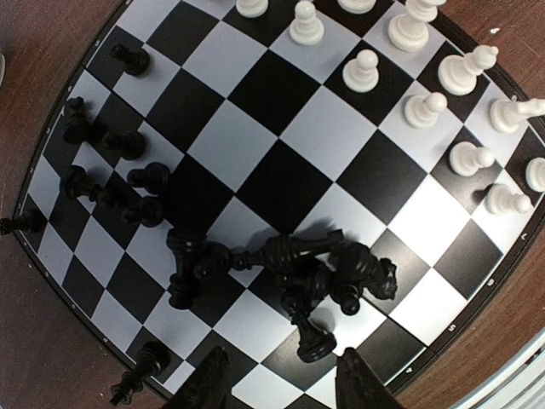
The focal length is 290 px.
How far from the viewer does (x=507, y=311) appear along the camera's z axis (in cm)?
13.6

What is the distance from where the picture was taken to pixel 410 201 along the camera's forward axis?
0.398ft

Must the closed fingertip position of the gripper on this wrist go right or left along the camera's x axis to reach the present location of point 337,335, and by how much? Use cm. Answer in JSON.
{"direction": "right", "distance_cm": 2.7}

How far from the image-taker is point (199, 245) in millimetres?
121

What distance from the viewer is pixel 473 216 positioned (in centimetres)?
11.8

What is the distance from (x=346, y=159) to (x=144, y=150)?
0.324 ft

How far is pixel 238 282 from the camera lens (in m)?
0.14

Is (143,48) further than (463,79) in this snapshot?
Yes

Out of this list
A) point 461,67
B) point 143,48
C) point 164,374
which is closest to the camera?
point 461,67

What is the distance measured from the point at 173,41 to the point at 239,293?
134 mm

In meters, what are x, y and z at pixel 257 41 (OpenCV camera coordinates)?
(-0.011, -0.082, 0.120)

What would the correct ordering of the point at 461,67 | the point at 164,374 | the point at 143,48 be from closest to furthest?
the point at 461,67 < the point at 143,48 < the point at 164,374

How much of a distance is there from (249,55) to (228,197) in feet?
0.22

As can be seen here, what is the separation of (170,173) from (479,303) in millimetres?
173

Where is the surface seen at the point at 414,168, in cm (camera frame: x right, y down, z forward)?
(6.0, -2.0, 11.9)

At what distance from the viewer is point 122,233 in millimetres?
140

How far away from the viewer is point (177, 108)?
0.13 m

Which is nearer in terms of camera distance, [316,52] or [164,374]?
[316,52]

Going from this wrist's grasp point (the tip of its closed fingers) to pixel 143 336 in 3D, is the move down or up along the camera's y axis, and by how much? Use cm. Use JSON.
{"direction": "down", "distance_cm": 2.0}

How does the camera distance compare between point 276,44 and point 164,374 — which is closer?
point 276,44

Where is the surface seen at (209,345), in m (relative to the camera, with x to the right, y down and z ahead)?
(-0.038, 0.071, 0.141)

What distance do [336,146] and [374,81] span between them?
35 millimetres

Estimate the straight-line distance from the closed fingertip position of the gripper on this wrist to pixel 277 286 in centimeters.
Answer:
4.3

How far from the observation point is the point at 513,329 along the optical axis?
13.6 centimetres

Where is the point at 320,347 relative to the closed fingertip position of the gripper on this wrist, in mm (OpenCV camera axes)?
(17, 6, 24)

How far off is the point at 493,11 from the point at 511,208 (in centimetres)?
12.9

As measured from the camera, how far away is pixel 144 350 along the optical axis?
5.60 inches
